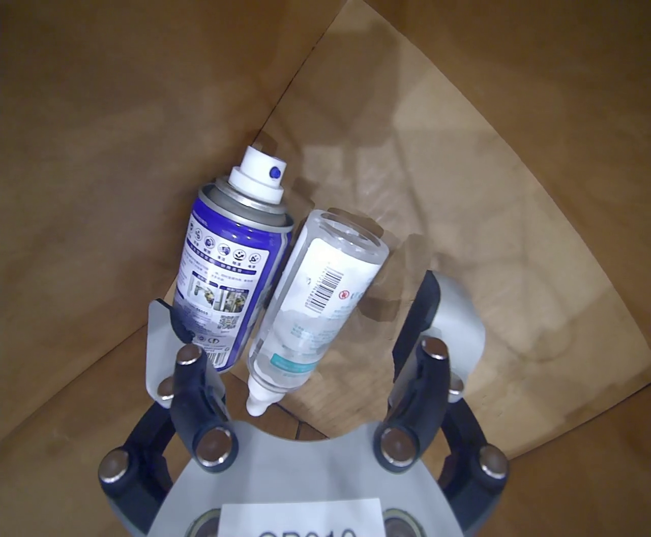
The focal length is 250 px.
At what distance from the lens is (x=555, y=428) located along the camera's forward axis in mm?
171

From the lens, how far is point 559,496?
0.145m

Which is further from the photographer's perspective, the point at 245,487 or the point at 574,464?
the point at 574,464

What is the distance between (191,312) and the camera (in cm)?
14.0

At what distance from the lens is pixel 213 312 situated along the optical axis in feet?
0.459

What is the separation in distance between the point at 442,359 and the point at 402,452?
0.029m

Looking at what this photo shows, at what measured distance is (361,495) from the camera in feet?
0.168

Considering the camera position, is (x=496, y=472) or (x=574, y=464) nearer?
(x=496, y=472)

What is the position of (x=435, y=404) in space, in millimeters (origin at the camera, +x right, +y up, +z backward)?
(31, -37, -64)

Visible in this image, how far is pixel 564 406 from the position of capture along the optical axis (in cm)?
16.5

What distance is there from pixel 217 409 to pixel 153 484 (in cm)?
2.4

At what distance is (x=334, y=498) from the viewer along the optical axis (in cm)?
5.1

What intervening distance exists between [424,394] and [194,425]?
0.062 meters

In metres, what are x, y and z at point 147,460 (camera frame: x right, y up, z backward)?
(-0.049, -0.055, -0.067)

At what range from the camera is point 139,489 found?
58 millimetres

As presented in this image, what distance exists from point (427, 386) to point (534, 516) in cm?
20.0

